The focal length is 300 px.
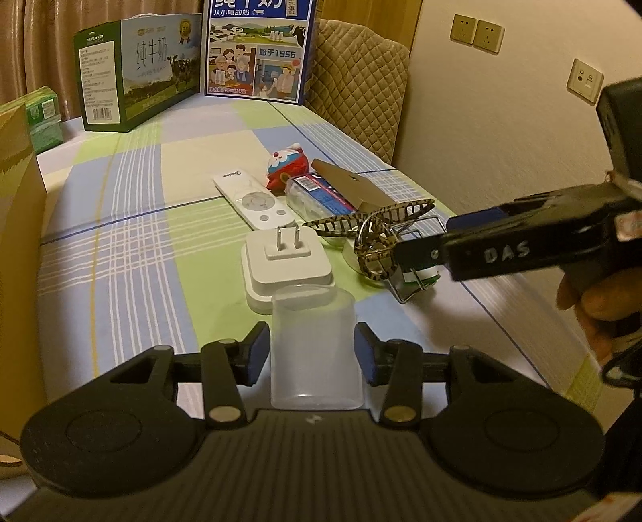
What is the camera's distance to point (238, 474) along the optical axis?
0.139 feet

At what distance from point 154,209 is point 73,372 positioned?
18.3 centimetres

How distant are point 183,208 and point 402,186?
0.876 ft

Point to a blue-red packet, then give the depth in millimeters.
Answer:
(321, 197), 269 millimeters

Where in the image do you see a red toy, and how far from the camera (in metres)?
(287, 167), 0.294 metres

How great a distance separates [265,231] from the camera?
222mm

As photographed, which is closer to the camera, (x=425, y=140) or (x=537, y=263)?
(x=537, y=263)

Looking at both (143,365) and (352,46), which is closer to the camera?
(143,365)

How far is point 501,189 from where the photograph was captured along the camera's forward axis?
2.250ft

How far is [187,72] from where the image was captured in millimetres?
521

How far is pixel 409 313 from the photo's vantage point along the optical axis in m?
0.220

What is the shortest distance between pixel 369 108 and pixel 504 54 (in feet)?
1.414

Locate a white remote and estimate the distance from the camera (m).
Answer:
(253, 199), 0.280 m

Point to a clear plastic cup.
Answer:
[315,345]

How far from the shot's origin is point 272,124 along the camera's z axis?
47.1 centimetres

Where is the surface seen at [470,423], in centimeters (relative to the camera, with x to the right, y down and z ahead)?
(3.5, 3.7, 5.2)

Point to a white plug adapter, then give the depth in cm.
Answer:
[287,261], 20.5 cm

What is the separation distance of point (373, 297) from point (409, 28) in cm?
92.4

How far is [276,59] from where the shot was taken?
19.96 inches

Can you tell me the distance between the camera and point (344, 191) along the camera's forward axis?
0.271m

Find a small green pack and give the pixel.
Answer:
[42, 119]

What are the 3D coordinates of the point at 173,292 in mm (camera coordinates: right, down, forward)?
(-105, 28, 206)

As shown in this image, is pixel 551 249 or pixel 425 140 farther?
pixel 425 140
